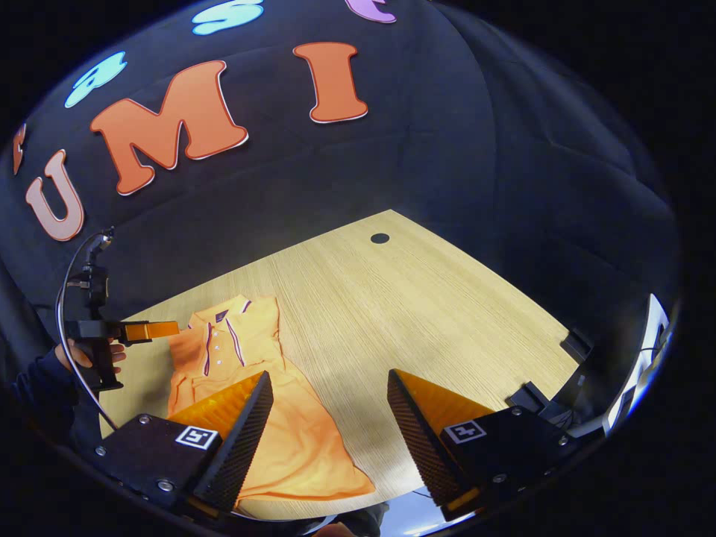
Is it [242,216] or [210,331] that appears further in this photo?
[242,216]

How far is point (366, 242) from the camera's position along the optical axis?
0.679 m

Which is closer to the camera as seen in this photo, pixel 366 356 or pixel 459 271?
pixel 366 356

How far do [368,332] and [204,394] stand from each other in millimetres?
343

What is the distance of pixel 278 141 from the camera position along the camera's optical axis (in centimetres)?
46.7

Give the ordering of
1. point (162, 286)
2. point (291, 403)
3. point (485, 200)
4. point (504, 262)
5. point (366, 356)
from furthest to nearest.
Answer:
point (504, 262) → point (485, 200) → point (162, 286) → point (366, 356) → point (291, 403)

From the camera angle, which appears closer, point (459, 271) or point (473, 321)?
point (473, 321)

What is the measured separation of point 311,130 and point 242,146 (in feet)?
0.561

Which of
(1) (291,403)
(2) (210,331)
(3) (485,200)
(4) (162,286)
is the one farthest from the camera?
(3) (485,200)

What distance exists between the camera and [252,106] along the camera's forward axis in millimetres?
371

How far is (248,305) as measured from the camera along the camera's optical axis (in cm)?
52.1

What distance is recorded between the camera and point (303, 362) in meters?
0.387

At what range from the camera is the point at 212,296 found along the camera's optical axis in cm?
57.3

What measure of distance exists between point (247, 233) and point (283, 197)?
154 mm

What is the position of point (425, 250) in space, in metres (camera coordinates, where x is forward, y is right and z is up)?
(0.608, 0.177, 0.054)

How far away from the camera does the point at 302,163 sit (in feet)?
1.772

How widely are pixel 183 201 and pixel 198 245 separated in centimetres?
15.8

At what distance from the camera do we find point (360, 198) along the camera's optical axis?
2.325 ft

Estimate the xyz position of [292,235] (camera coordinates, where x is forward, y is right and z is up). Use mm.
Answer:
(687, -192, 113)

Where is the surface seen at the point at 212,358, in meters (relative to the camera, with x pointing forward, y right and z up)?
(0.394, -0.291, -0.212)

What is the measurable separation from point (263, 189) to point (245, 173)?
71 mm

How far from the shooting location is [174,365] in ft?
1.215

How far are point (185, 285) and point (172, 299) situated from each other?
0.239 ft
